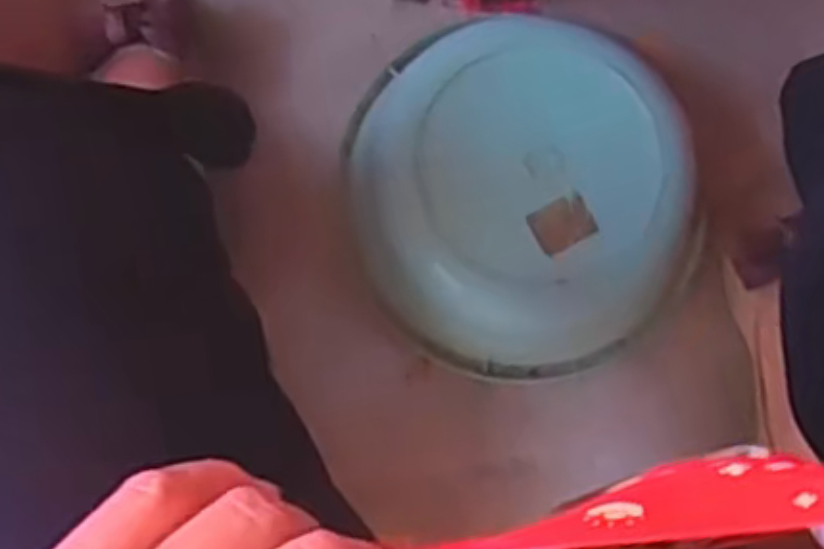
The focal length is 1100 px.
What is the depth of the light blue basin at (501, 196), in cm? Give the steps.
Edges: (522, 14), (522, 380)
Real size ≈ 23.3 cm
Size in pixels = 380 − 14 = 366 px
Depth = focal length × real size / size in pixels = 1100 × 23.3 / 366 = 70.0 cm
